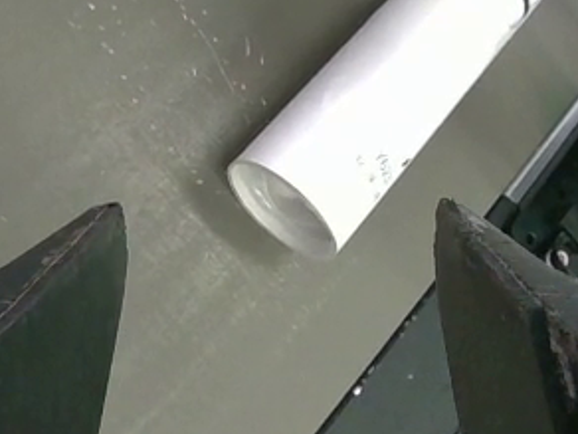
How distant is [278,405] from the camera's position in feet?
1.315

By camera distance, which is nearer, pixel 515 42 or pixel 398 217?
pixel 398 217

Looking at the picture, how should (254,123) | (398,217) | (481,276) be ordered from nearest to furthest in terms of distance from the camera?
(481,276)
(254,123)
(398,217)

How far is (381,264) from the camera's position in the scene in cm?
43.4

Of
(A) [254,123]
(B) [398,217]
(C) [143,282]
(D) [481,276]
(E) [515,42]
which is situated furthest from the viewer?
(E) [515,42]

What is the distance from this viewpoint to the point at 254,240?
1.322ft

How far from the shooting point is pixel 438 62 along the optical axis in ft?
1.272

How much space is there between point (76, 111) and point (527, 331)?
0.310 m

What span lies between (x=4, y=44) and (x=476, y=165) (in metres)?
0.277

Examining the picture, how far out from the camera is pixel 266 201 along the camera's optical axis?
1.313 feet

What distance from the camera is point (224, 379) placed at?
0.390 m

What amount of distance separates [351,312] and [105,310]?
0.298 metres

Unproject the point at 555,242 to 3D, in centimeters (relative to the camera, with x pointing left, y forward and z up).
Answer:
(-15.9, 47.0, -1.5)

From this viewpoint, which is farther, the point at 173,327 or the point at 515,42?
the point at 515,42

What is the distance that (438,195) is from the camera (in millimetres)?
455

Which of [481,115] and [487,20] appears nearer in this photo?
[487,20]

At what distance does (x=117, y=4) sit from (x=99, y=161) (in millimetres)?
81

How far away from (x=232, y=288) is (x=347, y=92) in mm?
114

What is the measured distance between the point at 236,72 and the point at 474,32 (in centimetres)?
12.7

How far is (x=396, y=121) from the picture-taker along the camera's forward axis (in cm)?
37.3

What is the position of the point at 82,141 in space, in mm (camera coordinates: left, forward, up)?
(99, 368, 36)

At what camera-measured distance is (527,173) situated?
484mm

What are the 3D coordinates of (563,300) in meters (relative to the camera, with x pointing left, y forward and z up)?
(-0.034, 0.097, -0.010)
